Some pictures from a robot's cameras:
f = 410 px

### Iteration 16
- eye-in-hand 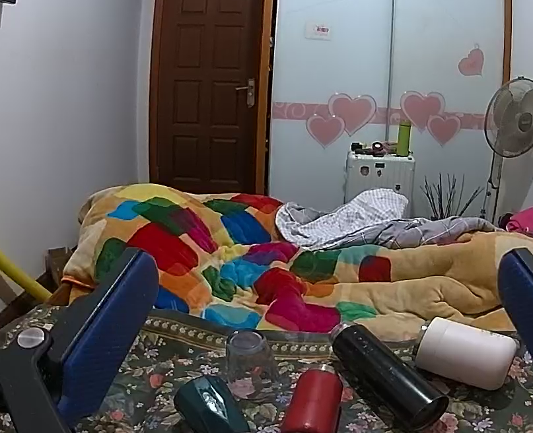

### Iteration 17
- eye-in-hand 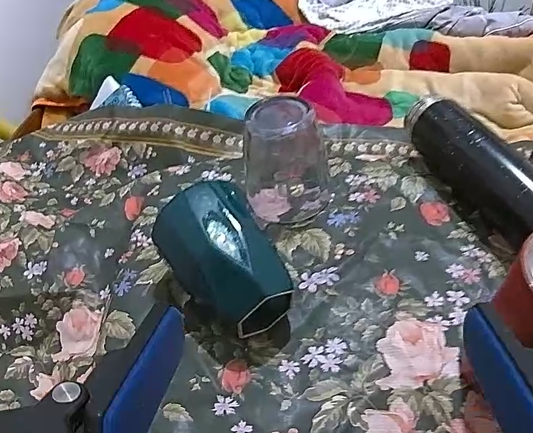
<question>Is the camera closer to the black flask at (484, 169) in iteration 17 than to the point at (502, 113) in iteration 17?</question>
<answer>Yes.</answer>
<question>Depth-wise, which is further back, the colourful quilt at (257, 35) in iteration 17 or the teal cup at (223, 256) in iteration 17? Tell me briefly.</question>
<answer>The colourful quilt, by depth.</answer>
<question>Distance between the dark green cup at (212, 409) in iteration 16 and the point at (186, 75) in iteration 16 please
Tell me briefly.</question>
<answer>Straight line: 2.72m.</answer>
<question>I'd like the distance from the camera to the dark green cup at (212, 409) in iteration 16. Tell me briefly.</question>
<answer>Its depth is about 0.42m.</answer>
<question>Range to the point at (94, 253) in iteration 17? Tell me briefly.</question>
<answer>0.34m.</answer>
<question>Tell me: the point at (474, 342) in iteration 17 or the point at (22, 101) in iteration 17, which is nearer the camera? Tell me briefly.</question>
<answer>Should be the point at (474, 342) in iteration 17.</answer>
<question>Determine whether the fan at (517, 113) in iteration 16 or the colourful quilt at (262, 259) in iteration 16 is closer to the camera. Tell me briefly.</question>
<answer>The colourful quilt, by the look of it.</answer>
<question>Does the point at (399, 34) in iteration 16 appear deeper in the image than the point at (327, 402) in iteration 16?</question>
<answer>Yes.</answer>
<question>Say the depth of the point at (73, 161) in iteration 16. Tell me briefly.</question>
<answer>2.01m or so.</answer>
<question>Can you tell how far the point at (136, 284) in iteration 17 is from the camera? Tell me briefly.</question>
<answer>Somewhere near 0.29m.</answer>
